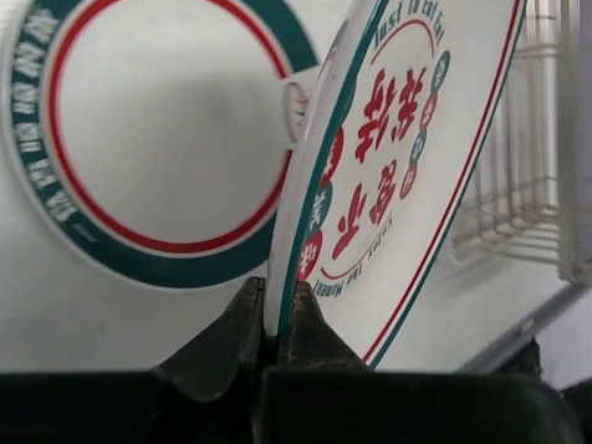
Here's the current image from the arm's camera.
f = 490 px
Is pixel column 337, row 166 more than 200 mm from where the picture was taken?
No.
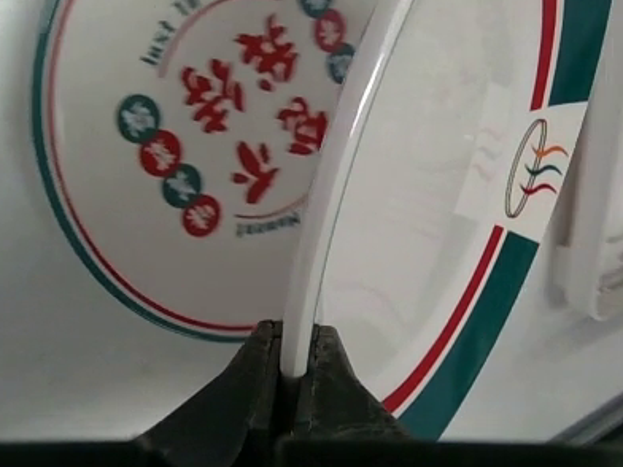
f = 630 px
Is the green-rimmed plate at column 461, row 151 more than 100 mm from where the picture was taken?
Yes.
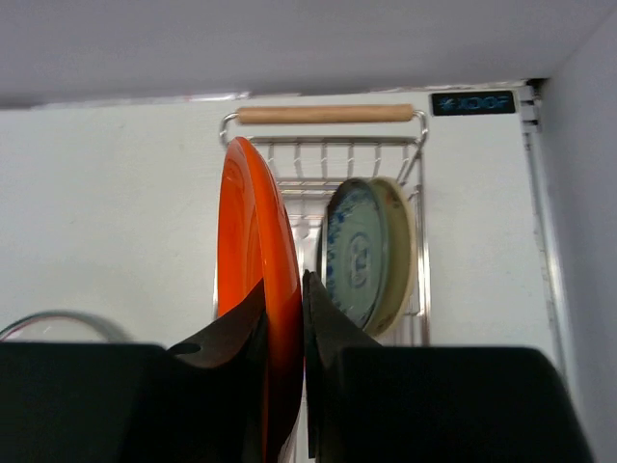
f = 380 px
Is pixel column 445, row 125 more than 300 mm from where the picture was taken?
Yes.
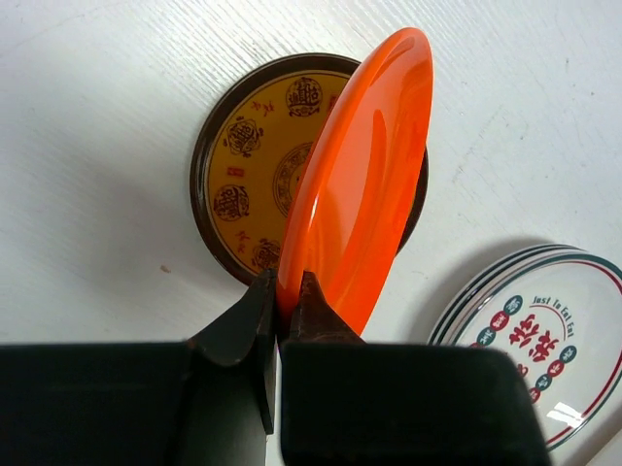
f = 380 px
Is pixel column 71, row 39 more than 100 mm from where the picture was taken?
Yes.
